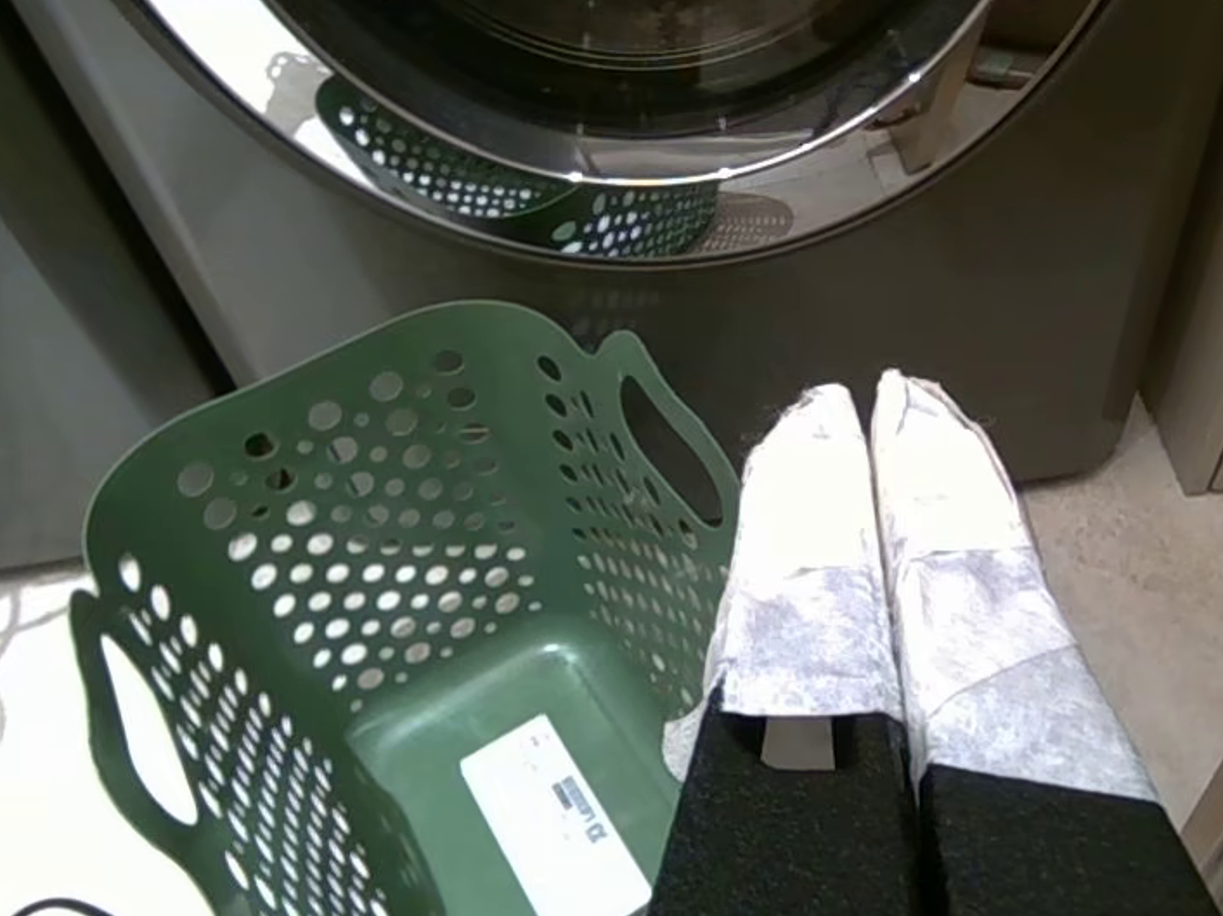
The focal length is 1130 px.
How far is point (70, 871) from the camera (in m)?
0.75
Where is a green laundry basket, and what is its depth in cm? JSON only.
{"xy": [402, 560], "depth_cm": 73.3}
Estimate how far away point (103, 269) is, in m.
0.71
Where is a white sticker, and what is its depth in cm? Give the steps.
Position in the image: (581, 877)
Endpoints: (509, 862), (599, 807)
Size in the image = √((599 − 509)² + (862 − 807)²) = 105 px
Physical size ≈ 6.7 cm
Depth = focal length × physical size / size in the image = 1130 × 6.7 / 105 = 72.1 cm
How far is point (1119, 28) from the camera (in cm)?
58.5
